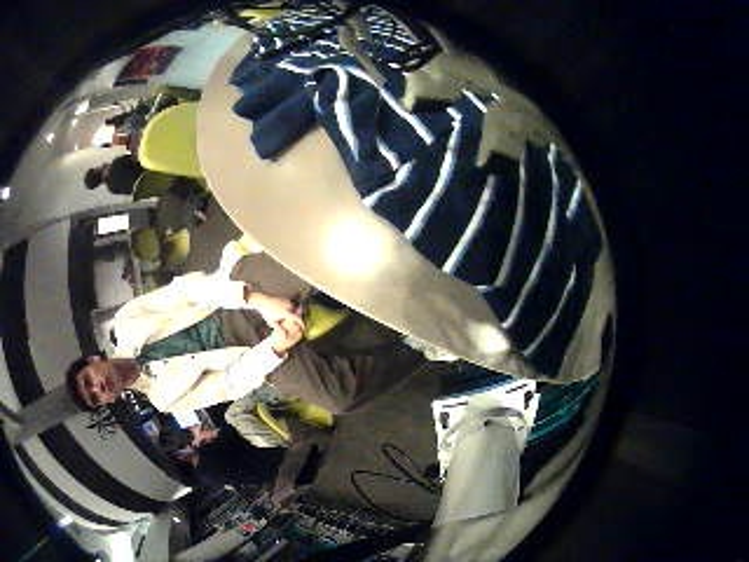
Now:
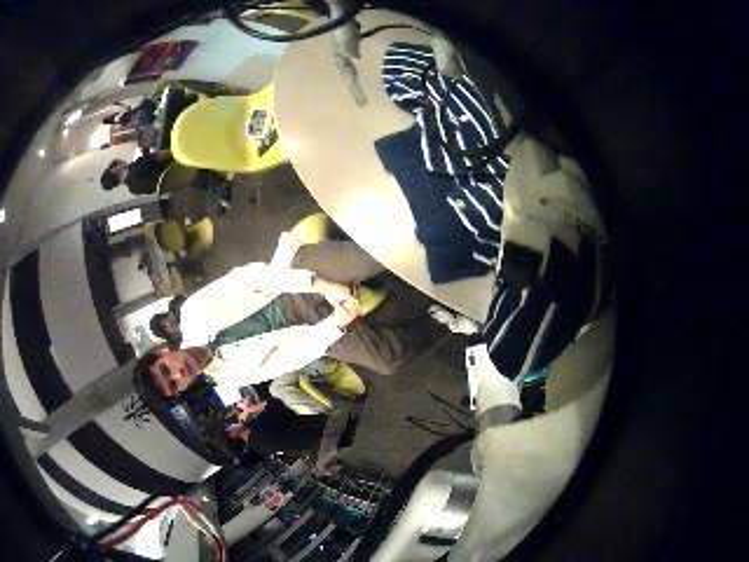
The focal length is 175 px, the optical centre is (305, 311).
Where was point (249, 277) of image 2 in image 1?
[186, 287]
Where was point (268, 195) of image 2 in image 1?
hidden
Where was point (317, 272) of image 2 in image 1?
[255, 286]
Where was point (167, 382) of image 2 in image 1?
[88, 394]
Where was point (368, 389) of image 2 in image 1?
[336, 422]
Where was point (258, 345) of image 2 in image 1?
[190, 364]
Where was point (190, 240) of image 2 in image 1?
[167, 249]
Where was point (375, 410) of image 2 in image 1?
[345, 444]
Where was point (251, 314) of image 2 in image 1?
[183, 329]
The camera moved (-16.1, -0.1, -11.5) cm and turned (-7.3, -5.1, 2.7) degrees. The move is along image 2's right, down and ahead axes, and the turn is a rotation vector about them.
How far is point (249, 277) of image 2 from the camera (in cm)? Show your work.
Match in image 1: (186, 287)
Lens distortion: too large to triangulate
Estimated depth ≈ 67.9 cm
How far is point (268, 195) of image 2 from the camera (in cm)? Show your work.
Match in image 1: hidden, so can't triangulate
Estimated depth ≈ 137.6 cm
